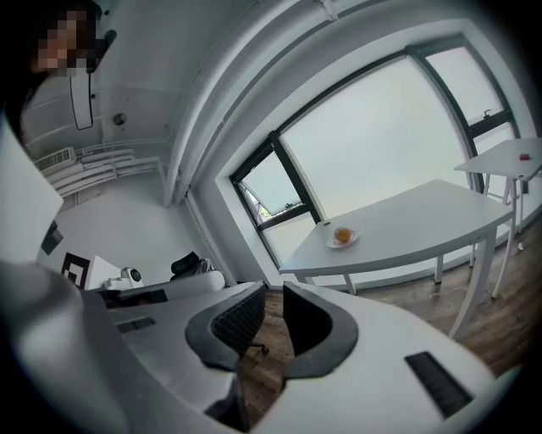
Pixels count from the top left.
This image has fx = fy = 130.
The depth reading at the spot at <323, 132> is 102 centimetres.
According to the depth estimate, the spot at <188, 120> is 77 centimetres from the camera.
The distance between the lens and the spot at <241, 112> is 102 centimetres.
